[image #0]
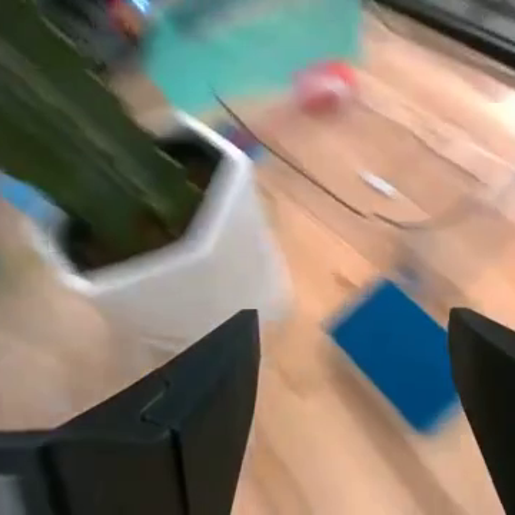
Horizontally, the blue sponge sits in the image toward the right.
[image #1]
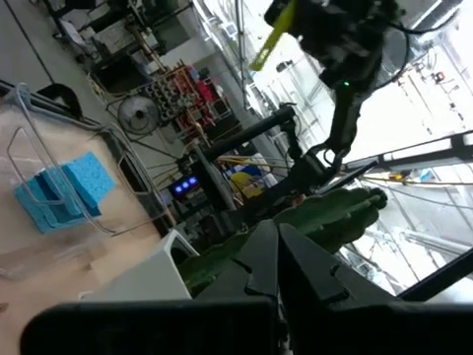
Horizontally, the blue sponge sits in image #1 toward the left.
